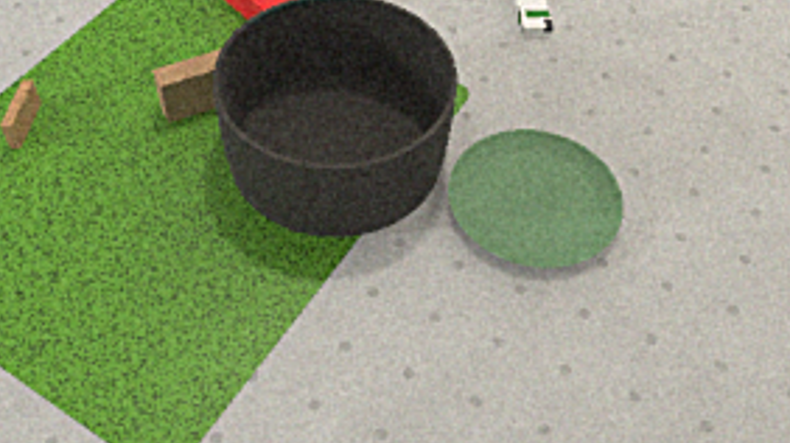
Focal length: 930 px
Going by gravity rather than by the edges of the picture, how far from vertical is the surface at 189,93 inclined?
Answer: 1 degree.
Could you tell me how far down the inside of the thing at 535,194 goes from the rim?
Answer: 0.8 centimetres.
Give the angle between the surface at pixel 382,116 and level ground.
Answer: 0 degrees.
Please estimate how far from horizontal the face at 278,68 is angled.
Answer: 85 degrees.
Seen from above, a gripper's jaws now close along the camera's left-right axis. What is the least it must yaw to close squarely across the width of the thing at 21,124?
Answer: 2 degrees.
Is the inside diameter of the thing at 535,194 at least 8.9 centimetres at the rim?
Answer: Yes.
